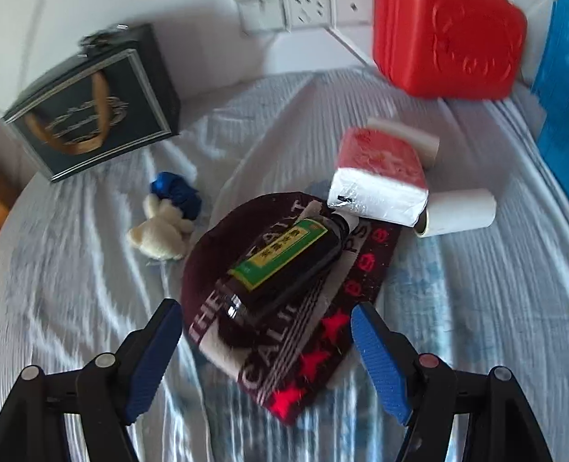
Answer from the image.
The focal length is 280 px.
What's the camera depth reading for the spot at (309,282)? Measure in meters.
0.224 m
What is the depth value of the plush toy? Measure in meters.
0.263 m
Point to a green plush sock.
I don't see a green plush sock.
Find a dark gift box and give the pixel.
(95,112)
